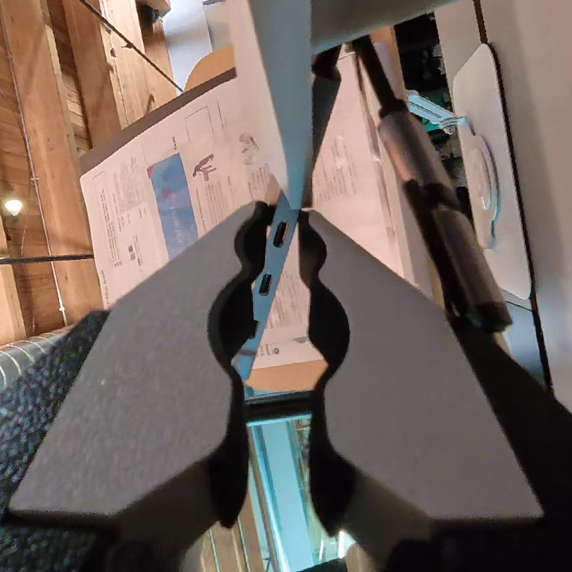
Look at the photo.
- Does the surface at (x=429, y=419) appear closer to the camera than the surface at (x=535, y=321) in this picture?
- Yes
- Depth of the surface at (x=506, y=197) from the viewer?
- 18.6 inches
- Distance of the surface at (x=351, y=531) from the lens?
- 3.0 inches
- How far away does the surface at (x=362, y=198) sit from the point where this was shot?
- 17.4 inches
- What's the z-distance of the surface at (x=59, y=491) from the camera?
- 2.6 inches
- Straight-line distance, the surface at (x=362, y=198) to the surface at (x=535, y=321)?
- 7.6 inches
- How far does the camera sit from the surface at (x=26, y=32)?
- 177.1 inches
